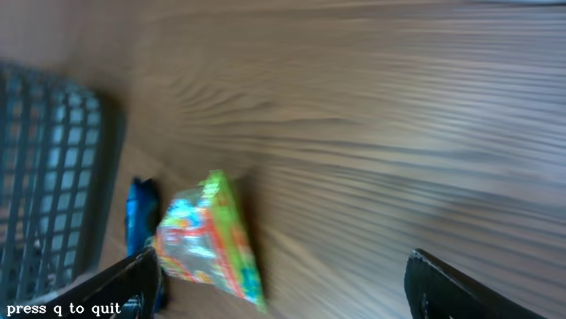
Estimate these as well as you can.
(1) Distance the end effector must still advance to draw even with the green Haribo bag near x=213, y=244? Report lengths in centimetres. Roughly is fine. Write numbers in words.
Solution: fourteen centimetres
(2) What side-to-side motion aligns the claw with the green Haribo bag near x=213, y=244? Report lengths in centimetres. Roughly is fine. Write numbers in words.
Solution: left by six centimetres
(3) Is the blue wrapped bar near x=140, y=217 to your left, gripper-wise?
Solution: yes
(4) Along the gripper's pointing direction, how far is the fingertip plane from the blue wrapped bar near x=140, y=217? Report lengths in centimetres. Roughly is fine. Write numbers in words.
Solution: twenty-four centimetres
